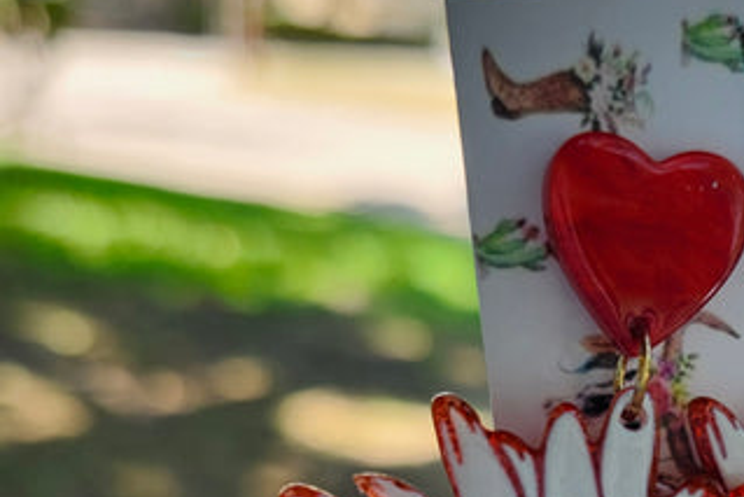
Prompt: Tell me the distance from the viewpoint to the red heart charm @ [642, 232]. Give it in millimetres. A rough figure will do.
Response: 163 millimetres.

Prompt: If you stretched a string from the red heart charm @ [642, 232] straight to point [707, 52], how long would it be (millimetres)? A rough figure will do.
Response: 14 millimetres.

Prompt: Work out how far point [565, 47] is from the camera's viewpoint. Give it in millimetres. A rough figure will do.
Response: 162 millimetres.

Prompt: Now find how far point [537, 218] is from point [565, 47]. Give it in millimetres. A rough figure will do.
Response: 12 millimetres.

